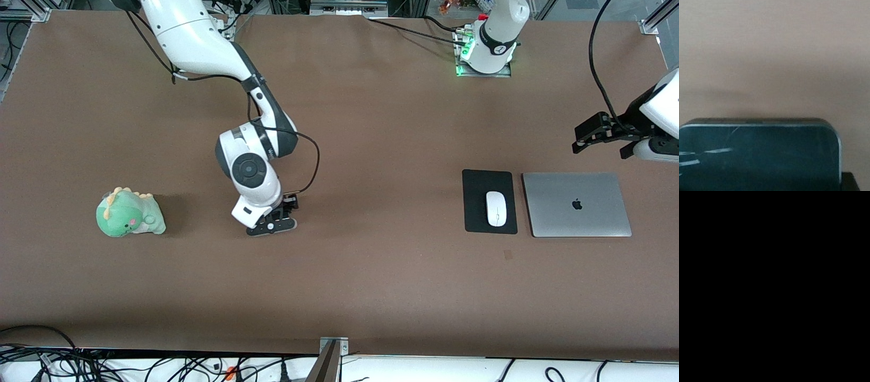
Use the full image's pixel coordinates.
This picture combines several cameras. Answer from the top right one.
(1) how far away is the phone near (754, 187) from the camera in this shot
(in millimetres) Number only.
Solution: 139
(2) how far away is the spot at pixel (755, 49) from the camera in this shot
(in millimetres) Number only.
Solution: 195
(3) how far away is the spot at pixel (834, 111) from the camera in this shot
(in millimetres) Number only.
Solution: 205
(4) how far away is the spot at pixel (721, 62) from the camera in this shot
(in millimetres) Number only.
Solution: 197
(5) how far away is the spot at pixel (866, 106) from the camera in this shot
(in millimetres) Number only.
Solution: 204
